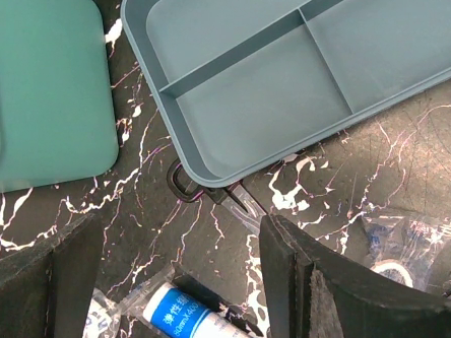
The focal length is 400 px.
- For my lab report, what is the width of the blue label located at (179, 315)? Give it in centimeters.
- about 3.1 cm
